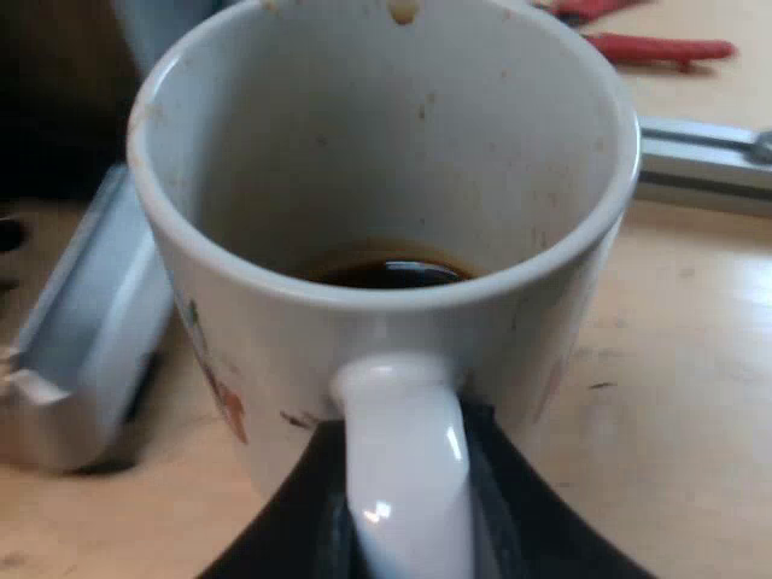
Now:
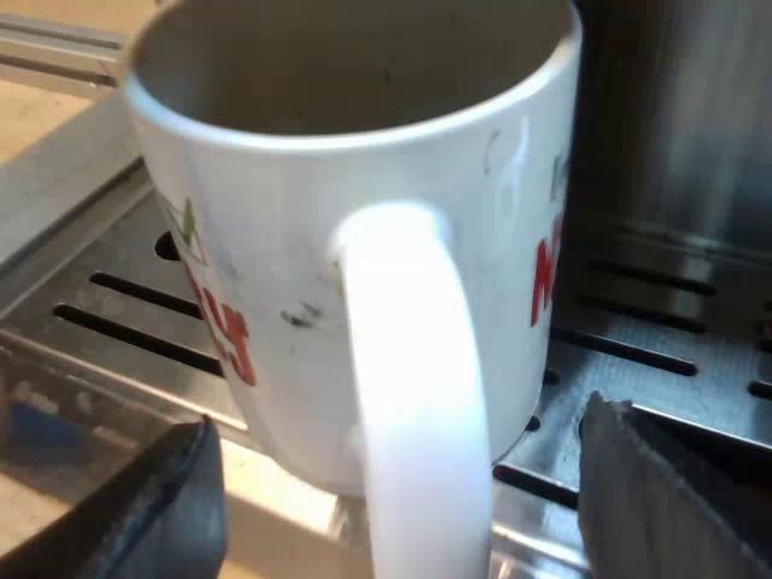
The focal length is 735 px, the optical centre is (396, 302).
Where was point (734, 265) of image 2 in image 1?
out of view
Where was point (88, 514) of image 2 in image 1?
on the gripper
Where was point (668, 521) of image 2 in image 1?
on the gripper
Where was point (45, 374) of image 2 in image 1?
out of view
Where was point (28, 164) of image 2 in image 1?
out of view
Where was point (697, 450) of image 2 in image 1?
out of view
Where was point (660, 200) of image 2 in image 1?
out of view
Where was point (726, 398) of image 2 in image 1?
out of view
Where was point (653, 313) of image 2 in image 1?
out of view
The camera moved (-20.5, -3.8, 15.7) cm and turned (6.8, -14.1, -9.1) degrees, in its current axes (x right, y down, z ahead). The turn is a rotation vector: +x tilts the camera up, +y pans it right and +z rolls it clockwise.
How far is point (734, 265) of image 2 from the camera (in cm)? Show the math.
Same point in image 1: out of view, so can't triangulate
Estimated depth ≈ 21.6 cm
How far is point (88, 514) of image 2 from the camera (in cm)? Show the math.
Same point in image 1: it moves with the camera, so can't triangulate
Estimated depth ≈ 8.2 cm
